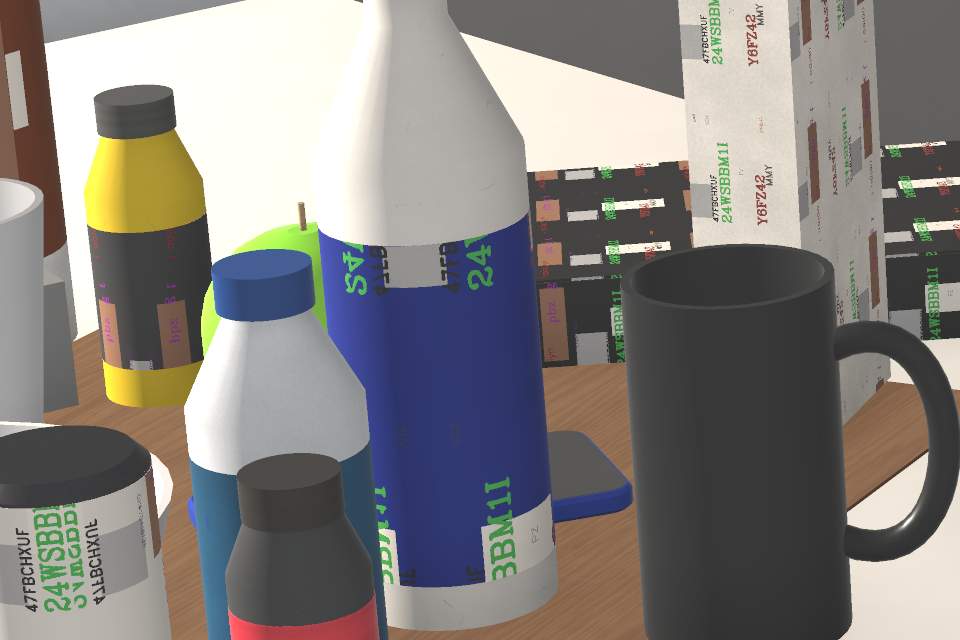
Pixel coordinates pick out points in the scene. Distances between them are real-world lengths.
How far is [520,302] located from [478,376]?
27mm

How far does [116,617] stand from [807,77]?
1.349ft

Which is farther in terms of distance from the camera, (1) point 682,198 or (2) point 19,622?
(1) point 682,198

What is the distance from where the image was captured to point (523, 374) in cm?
121.7

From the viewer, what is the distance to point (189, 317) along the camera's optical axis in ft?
4.77

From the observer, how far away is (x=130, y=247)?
1440 mm

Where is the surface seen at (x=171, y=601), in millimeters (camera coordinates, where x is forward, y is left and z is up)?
(1270, 102, -93)

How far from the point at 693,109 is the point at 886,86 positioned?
0.44 meters

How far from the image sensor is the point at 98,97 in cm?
144.5

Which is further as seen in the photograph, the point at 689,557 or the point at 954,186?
the point at 954,186

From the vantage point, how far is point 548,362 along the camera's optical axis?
4.813 ft

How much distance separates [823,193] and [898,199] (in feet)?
0.60

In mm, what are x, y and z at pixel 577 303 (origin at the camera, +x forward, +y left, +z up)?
(1460, -37, 6)

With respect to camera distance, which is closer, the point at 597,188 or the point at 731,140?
the point at 731,140

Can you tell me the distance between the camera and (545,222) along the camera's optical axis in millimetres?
1530

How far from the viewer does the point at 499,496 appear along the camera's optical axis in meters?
1.22

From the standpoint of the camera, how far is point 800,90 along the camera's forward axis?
1.32 metres
